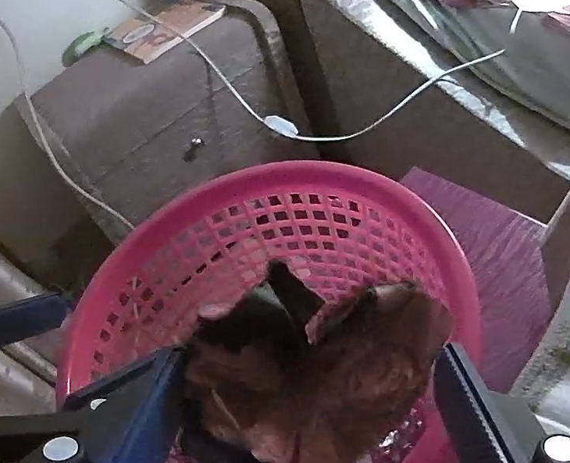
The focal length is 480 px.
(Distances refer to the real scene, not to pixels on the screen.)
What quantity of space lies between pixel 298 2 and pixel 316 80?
160 millimetres

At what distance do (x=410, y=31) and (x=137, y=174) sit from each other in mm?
498

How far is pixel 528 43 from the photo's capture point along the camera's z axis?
0.55m

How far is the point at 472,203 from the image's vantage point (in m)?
0.44

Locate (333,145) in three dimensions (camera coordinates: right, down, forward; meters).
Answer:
(0.098, -0.177, 0.980)

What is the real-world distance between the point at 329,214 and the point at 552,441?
20.8 cm

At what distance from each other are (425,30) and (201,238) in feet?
1.81

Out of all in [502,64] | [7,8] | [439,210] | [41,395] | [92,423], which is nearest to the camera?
[92,423]

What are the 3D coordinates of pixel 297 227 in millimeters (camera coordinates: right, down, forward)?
(7, -2, 290)

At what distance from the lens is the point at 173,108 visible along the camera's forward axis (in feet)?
2.52

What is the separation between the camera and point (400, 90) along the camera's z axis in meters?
0.72

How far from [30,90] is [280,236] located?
0.88m

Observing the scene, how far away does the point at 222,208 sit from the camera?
0.29 metres

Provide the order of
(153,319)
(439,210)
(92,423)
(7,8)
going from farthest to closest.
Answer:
(7,8), (439,210), (153,319), (92,423)

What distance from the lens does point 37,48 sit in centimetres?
87.3

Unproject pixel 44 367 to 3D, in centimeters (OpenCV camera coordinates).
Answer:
(-46.3, 25.6, 81.3)

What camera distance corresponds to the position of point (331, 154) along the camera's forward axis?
102.1 cm

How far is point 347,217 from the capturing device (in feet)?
0.88

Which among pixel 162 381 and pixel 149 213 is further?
pixel 149 213

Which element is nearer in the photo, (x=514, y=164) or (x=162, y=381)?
(x=162, y=381)

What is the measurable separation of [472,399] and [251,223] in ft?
0.71

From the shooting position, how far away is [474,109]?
2.055 feet
